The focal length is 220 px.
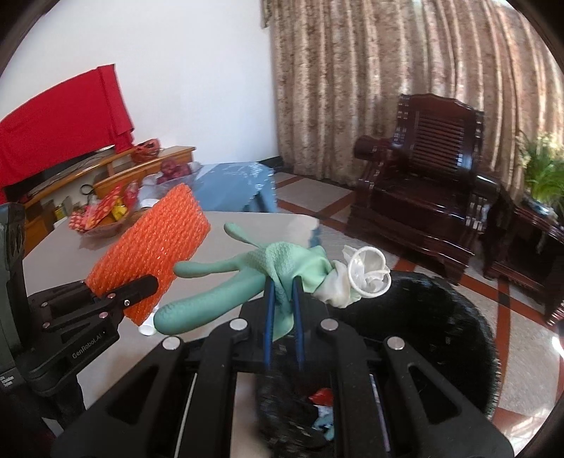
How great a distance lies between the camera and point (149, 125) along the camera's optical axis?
142.7 centimetres

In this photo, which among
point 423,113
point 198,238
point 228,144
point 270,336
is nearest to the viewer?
point 270,336

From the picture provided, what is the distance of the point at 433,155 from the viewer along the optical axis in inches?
47.26

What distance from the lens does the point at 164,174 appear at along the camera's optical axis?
0.724m

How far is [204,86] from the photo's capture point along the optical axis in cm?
163.8

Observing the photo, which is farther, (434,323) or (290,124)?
(290,124)

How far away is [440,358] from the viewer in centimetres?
24.1

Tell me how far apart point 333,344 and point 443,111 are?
1.735m

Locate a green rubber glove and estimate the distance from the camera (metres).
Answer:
(246, 279), 0.122 metres

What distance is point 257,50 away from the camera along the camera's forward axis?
1827mm

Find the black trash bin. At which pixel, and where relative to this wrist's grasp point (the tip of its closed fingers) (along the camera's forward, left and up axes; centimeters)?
(440, 317), offset (13.0, -25.1, -10.3)

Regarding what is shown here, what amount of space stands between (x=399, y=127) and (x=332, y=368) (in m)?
1.703

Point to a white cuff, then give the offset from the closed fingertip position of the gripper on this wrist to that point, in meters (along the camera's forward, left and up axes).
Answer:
[366, 279], offset (-0.007, -0.049, 0.007)

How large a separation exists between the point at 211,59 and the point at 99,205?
1.914m

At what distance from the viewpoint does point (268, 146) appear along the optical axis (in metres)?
2.528

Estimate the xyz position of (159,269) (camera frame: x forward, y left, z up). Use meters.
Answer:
(0.165, 0.109, -0.034)

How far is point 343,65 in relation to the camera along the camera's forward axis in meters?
1.500

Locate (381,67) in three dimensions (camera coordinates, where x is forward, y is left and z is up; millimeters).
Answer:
(1299, -829, 1384)

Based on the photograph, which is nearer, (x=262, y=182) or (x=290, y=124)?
(x=262, y=182)

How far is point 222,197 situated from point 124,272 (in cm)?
62.1
